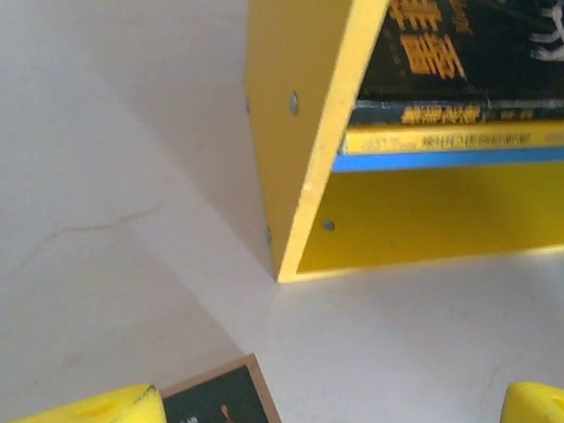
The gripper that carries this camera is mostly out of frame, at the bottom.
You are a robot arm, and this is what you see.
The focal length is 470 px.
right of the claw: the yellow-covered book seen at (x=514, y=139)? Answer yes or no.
yes
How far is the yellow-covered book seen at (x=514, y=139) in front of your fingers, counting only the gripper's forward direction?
That'd be 15.6 cm.
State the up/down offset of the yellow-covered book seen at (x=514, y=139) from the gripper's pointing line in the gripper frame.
1.5 cm up in the wrist view.
